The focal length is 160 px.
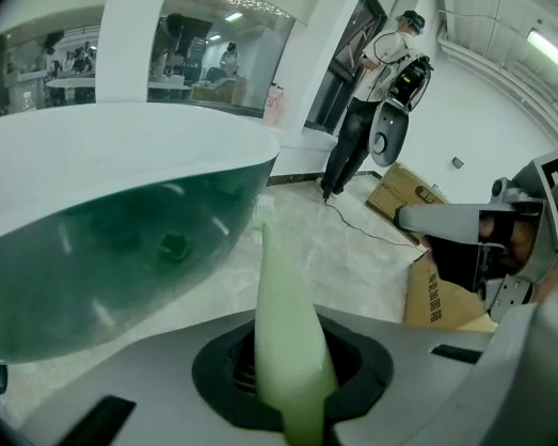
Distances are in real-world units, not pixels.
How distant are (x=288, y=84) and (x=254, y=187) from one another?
97.6 cm

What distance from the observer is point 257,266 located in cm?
72.3

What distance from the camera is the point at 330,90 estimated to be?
1324 millimetres

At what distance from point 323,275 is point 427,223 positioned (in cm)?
73.9

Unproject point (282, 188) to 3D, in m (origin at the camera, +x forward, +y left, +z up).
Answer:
(1.262, -0.024, 0.276)

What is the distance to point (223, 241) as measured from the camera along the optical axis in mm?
428

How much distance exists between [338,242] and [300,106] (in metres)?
0.909

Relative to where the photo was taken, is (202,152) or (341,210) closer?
(202,152)

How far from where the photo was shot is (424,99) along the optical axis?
1494 mm

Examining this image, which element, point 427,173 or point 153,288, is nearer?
point 153,288

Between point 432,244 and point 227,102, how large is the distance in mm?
1327

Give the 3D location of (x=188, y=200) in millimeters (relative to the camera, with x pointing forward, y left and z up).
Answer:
(225, 136, 34)

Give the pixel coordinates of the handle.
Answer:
(275, 309)

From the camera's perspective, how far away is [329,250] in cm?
92.9

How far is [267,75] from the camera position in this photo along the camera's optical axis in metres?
0.930

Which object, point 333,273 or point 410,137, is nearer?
point 333,273

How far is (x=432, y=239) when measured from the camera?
0.106 metres

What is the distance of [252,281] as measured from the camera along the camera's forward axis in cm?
66.4

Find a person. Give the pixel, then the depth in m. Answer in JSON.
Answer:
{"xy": [367, 107], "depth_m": 0.870}
